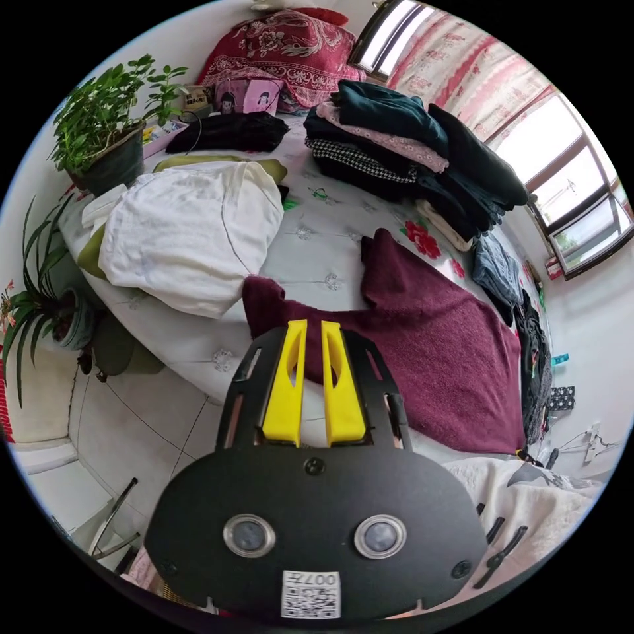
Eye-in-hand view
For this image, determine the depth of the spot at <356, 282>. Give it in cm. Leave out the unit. 43.9
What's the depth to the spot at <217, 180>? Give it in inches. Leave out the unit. 9.6
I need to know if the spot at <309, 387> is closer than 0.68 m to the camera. yes
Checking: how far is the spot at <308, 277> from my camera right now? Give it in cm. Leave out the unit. 40.6
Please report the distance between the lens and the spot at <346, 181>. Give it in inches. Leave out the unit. 21.6
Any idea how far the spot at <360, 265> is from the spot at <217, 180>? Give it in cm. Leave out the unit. 37.3
